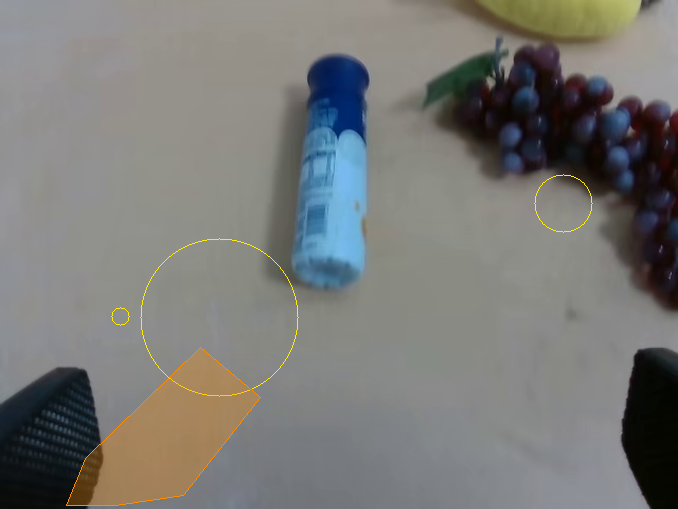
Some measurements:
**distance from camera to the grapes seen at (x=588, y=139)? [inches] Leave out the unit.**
18.1

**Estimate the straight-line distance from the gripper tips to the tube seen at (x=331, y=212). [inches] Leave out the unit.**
12.3

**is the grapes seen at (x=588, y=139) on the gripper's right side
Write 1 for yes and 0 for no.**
1

